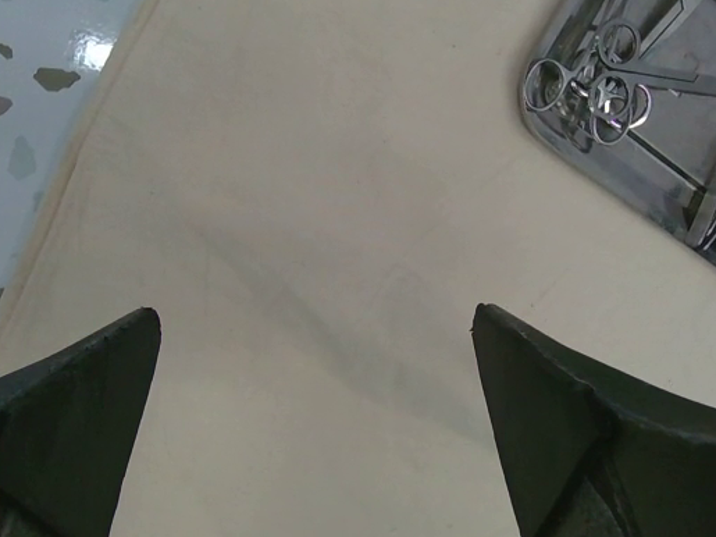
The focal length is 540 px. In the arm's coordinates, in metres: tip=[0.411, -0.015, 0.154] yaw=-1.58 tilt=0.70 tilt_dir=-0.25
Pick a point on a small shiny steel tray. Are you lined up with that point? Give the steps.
Small shiny steel tray: at (661, 169)
Where the gripper would land if it went straight down: (274, 226)
Gap right in the picture ≈ 0.231 m
Gap up in the picture ≈ 0.028 m
Picture right, in the arm's axes = (cos(yaw), sin(yaw)) = (cos(-1.58), sin(-1.58)) = (-0.009, -1.000)
Picture up, in the arm's axes = (-sin(yaw), cos(yaw)) = (1.000, -0.009)
Move = gap right · picture right + gap up · picture up = 0.231 · (-0.009, -1.000) + 0.028 · (1.000, -0.009) = (0.026, -0.231) m
Goal = tip + move = (0.411, -0.015) + (0.026, -0.231) = (0.437, -0.246) m
Distance to move = √(0.026² + (-0.231)²) = 0.232 m
Lined up (within 0.02 m)? 0.232 ≥ 0.02, so no
